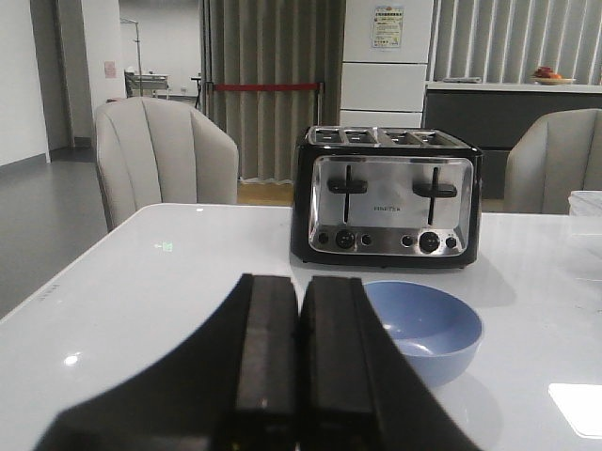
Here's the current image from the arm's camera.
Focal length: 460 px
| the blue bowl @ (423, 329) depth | 476 mm. |
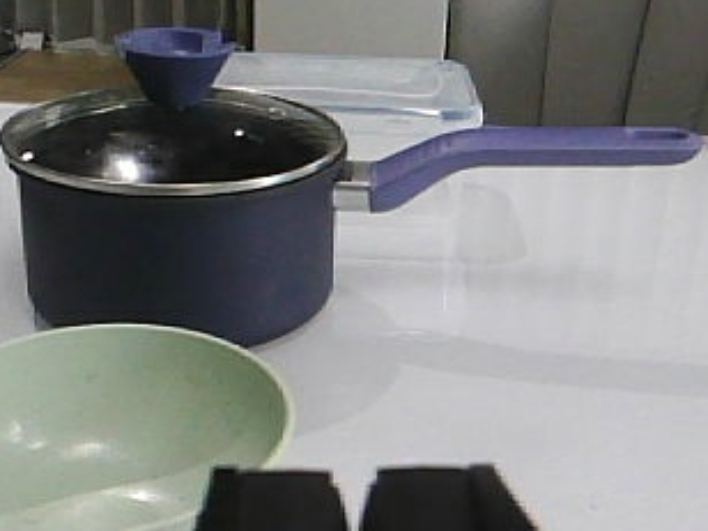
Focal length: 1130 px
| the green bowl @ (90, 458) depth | 470 mm. |
